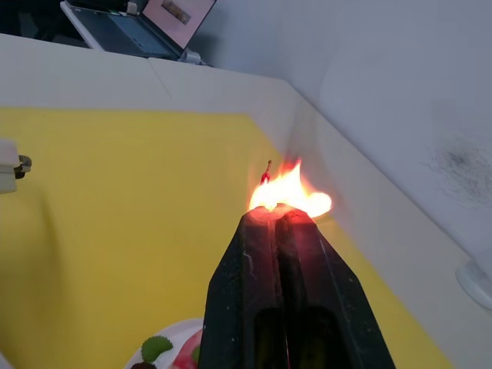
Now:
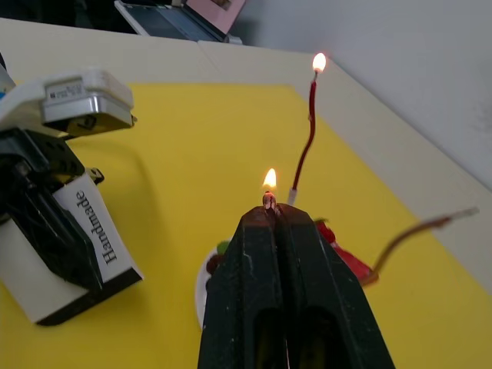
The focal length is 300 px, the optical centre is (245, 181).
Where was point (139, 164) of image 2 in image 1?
[48, 216]
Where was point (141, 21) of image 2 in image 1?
[90, 28]
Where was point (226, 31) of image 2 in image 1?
[184, 46]
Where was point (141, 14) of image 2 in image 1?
[91, 19]
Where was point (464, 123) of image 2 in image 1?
[419, 160]
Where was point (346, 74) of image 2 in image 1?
[305, 101]
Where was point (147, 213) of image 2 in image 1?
[47, 289]
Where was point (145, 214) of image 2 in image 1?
[45, 291]
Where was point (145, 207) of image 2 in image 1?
[47, 281]
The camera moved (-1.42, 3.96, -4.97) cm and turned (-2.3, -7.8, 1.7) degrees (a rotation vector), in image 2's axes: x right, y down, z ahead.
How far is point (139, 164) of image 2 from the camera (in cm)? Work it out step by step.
Match in image 1: (48, 216)
Lens distortion: small
Corrected for the turn = (48, 216) rotated by (2.3, 7.8, -1.7) degrees = (103, 207)
Disparity in y = 207 - 164 = 43 px
Pixels from centre = 207 - 181 = 26 px
Depth = (focal length * move down - pixels from centre * move ahead) / disparity = (300 * 3.96 - 26 * (-4.97)) / 43 = (1188 - (-129.22)) / 43 = 1317.22 / 43 = 30.6 cm
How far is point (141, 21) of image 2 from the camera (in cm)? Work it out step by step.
Match in image 1: (90, 28)
Lens distortion: small
Corrected for the turn = (90, 28) rotated by (2.3, 7.8, -1.7) degrees = (132, 26)
Disparity in x = 132 - 141 = -9 px, too small to triangulate
Depth by eye ~ 94.2 cm
